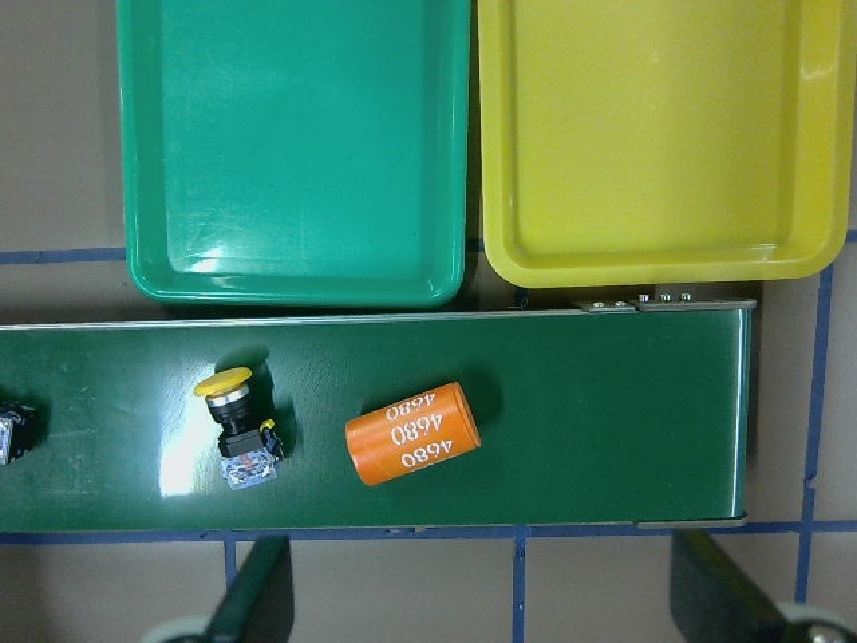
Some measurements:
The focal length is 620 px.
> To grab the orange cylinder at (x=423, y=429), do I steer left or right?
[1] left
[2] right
[1]
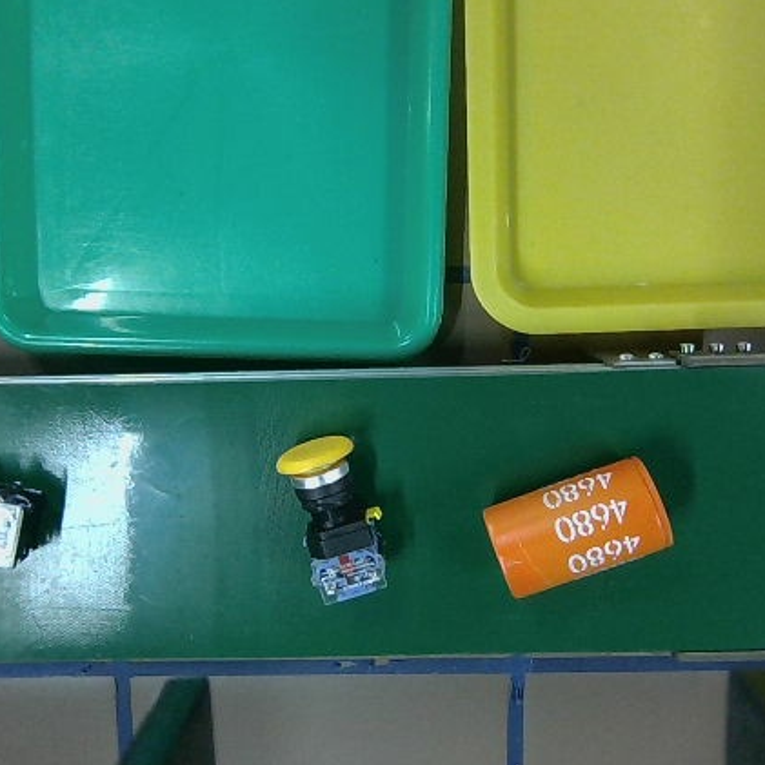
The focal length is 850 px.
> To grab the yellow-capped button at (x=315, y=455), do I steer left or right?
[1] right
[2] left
[2]
